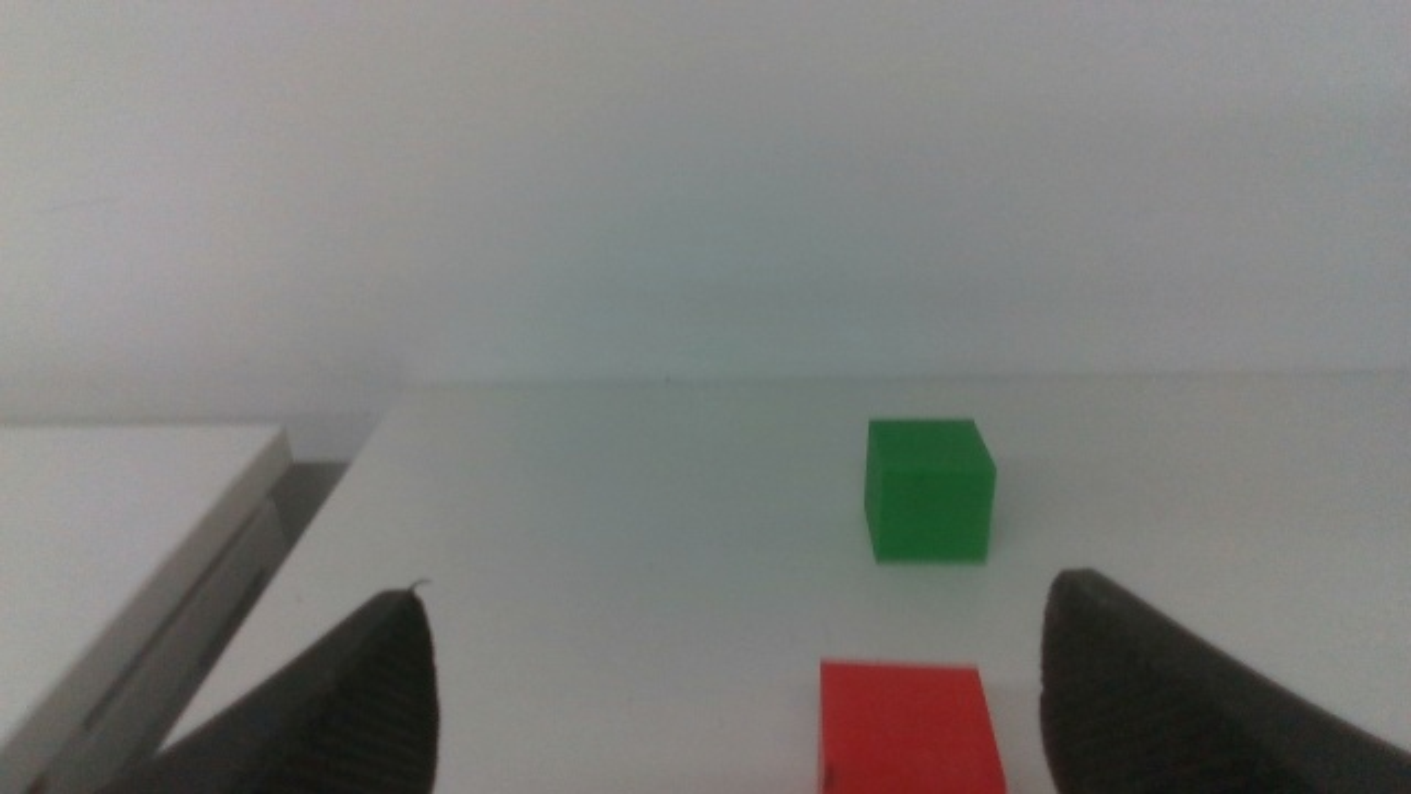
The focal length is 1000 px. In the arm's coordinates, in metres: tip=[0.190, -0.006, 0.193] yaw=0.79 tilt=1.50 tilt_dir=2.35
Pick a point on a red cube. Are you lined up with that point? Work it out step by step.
Red cube: pixel (909, 735)
Where the gripper would land, going straight down: below the image
Gap right in the image: about 0.056 m
Gap up in the image: about 0.126 m
Image right, in the arm's axes = (cos(yaw), sin(yaw)) = (cos(0.79), sin(0.79)) = (0.704, 0.710)
Image up, in the arm's axes = (-sin(yaw), cos(yaw)) = (-0.710, 0.704)
Move = gap right * image right + gap up * image up = 0.056 * (0.704, 0.710) + 0.126 * (-0.710, 0.704) = (-0.050, 0.128) m
Goal = tip + move = (0.190, -0.006) + (-0.050, 0.128) = (0.140, 0.122) m
Distance to move = sqrt((-0.050)^2 + 0.128^2) = 0.137 m
Lined up (within 0.02 m)? 0.137 >= 0.02, so no
